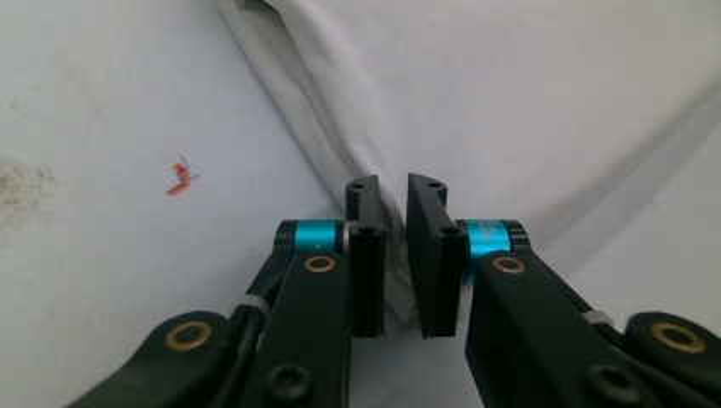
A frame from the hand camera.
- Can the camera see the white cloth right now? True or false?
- True
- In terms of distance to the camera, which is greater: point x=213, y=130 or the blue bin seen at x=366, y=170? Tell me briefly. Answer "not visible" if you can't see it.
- not visible
